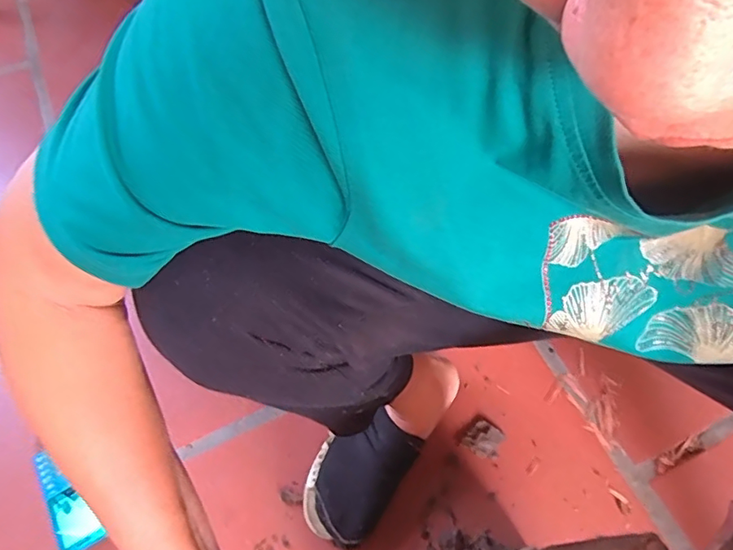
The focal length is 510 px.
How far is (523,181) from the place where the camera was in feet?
0.778

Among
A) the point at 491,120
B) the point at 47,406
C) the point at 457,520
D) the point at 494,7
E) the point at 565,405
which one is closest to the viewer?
the point at 494,7

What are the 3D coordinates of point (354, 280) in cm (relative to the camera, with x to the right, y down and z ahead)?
(-0.6, 0.3, 26.3)

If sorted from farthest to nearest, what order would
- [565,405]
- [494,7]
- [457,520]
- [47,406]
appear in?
[565,405] → [457,520] → [47,406] → [494,7]

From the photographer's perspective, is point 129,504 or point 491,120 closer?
point 491,120

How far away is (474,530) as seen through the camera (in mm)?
563

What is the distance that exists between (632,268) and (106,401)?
11.67 inches

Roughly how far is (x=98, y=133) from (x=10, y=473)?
59.7cm

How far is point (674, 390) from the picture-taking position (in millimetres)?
639

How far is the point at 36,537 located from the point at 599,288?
65.2 centimetres

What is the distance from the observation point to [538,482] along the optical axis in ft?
1.916

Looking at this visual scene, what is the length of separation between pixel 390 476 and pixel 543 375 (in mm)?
235

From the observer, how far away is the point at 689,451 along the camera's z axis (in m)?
0.598

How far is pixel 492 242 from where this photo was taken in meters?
0.240

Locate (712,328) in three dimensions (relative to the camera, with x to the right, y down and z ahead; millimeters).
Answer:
(191, 29, 284)

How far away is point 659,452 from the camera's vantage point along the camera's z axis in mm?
601

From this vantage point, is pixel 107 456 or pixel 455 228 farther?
pixel 107 456

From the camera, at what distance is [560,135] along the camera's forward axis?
195 mm

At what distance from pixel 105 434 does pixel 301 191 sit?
182 millimetres

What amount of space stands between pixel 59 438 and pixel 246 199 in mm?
178

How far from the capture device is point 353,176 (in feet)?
0.592

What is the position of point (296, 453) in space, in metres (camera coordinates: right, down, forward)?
(-0.083, 0.212, 0.611)

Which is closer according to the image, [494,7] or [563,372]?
[494,7]
